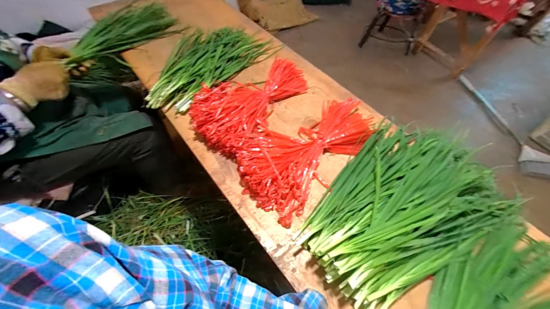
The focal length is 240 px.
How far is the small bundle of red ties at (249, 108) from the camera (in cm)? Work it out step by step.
Edges: (205, 143), (293, 61)
Real span ≈ 30.9 cm
Apparent span = √((293 − 205)² + (143 − 61)²) = 120 px
Depth = focal length × real span / apparent span = 240 × 30.9 / 120 = 61.8 cm
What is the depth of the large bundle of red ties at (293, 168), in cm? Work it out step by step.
Edges: (355, 99), (258, 207)
Real span ≈ 33.5 cm
Apparent span = √((355 − 258)² + (207 − 99)²) = 145 px
Depth = focal length × real span / apparent span = 240 × 33.5 / 145 = 55.4 cm
